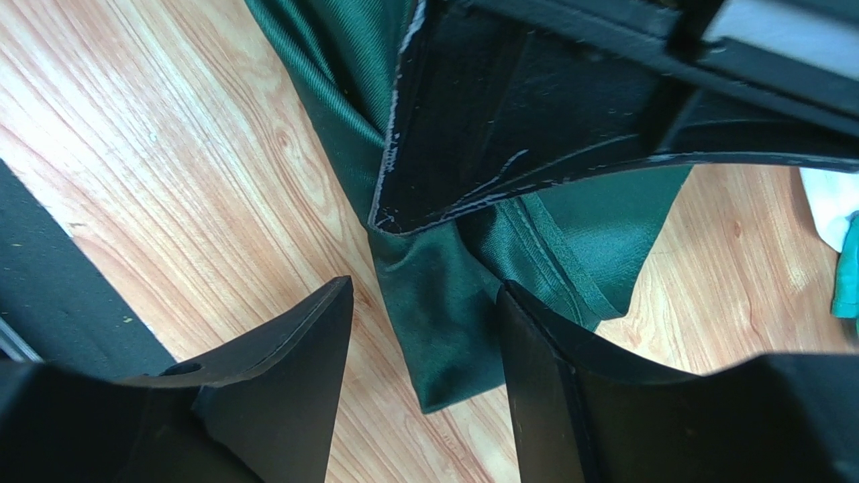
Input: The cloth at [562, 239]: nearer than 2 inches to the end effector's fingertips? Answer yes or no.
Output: No.
